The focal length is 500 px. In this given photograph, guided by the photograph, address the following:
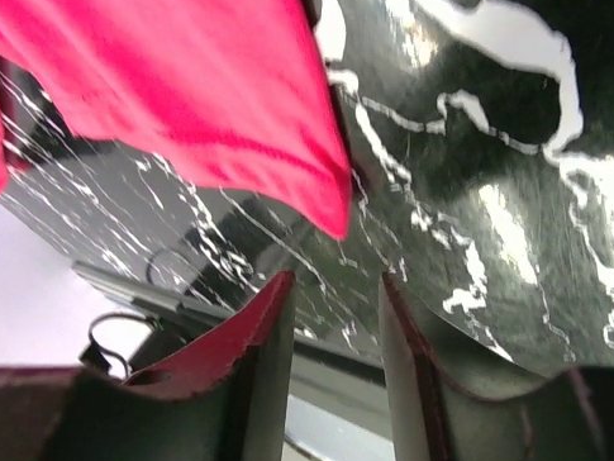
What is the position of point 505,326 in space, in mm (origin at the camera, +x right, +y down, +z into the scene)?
(70, 34, 171)

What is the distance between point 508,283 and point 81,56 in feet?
0.54

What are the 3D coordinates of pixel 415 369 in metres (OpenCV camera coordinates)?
(0.018, 0.023, 0.082)

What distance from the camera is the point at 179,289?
0.45 m

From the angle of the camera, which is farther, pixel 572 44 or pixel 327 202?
pixel 327 202

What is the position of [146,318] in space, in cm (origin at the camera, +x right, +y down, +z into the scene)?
(-19.2, 10.5, 61.1)

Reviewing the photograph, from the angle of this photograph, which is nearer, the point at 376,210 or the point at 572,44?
the point at 572,44

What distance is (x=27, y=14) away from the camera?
17.4 centimetres

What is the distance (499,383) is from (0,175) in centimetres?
50.6

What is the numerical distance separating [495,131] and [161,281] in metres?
0.40

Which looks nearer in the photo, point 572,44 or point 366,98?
point 572,44

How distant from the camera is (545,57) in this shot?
3.42 inches

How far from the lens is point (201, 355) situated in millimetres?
88

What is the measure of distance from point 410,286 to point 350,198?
0.05m

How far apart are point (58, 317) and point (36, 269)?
83mm

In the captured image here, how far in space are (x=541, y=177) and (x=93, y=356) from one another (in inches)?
20.99

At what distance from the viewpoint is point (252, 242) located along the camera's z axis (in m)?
0.25

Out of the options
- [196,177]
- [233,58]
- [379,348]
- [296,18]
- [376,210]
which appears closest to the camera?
[296,18]

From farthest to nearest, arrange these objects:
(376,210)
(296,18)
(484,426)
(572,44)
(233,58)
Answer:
1. (376,210)
2. (233,58)
3. (296,18)
4. (572,44)
5. (484,426)

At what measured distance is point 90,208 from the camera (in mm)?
390

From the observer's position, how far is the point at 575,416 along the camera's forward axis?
34 mm

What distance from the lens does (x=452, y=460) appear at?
0.191ft

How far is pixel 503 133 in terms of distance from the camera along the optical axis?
0.11 metres
